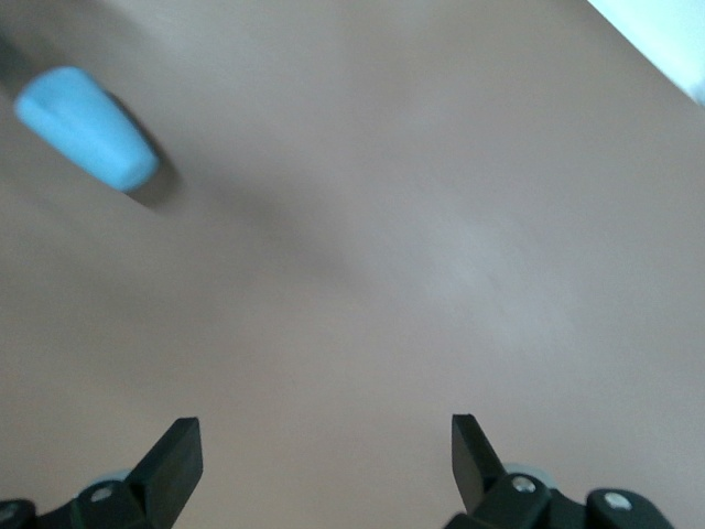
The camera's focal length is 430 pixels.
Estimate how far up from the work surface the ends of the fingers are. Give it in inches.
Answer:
I'd estimate 12.5 inches.
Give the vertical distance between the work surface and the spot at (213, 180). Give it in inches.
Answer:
It's 0.0 inches up.
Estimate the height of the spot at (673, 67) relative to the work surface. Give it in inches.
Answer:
Its height is 0.9 inches.
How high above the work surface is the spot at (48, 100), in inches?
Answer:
Its height is 3.0 inches.
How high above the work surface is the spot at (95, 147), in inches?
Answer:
It's 2.8 inches up.
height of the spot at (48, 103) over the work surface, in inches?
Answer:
It's 3.0 inches up.
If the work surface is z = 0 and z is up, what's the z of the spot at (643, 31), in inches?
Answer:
Its height is 0.9 inches.
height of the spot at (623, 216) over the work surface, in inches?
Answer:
Its height is 0.0 inches.
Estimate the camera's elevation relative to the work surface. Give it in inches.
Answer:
The camera is at 18.5 inches.
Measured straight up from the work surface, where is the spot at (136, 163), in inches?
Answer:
Its height is 1.9 inches.
